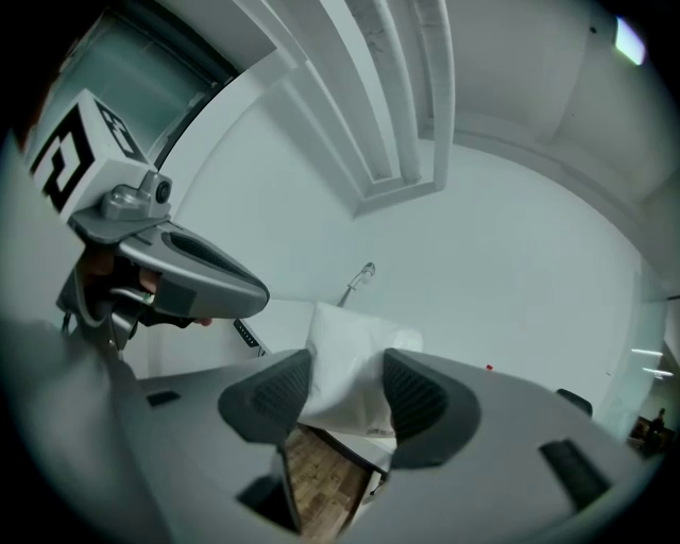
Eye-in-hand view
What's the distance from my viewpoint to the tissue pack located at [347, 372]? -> 10.2 cm.
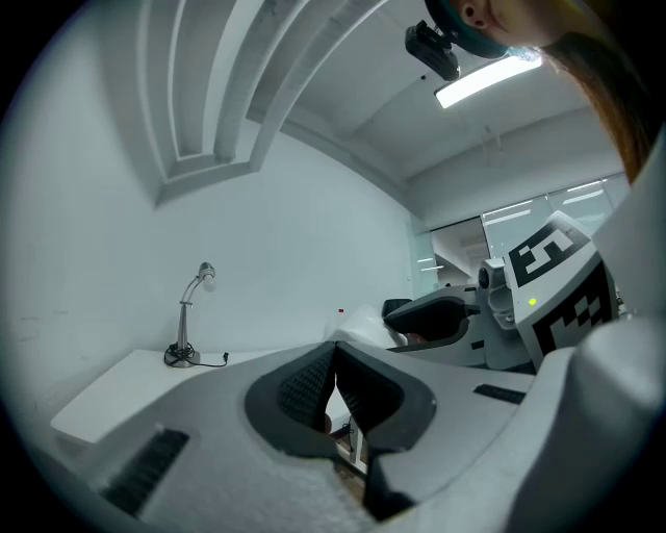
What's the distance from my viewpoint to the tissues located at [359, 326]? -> 15.1 cm.
